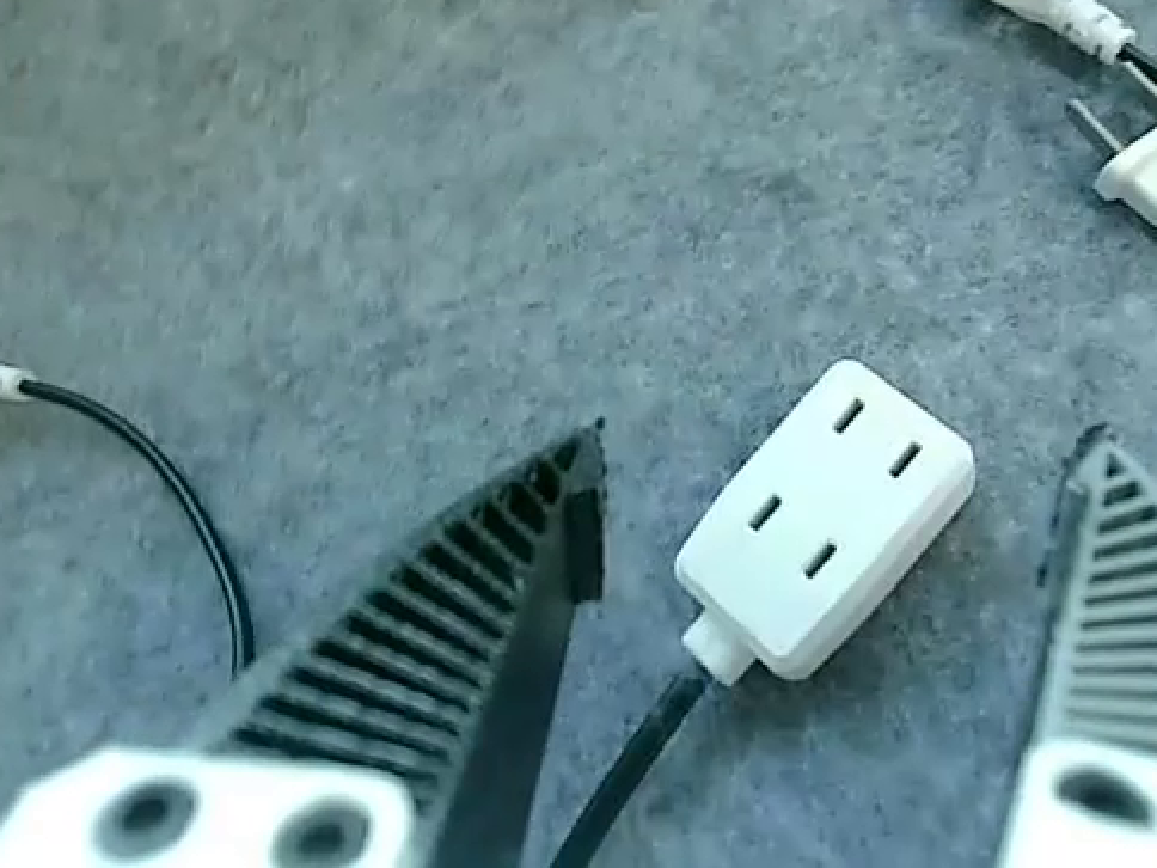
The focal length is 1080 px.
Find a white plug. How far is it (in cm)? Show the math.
Pixel: (859, 479)
Opposite edges: (700, 661), (921, 409)
Size in the image = √((921 - 700)² + (661 - 409)²) = 335 px
Actual size ≈ 5.7 cm
Distance from the camera = focal length · actual size / size in the image = 1080 · 5.7 / 335 = 18.4 cm
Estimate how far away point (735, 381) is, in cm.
21.3
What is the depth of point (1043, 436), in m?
0.195
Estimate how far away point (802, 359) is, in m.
0.212
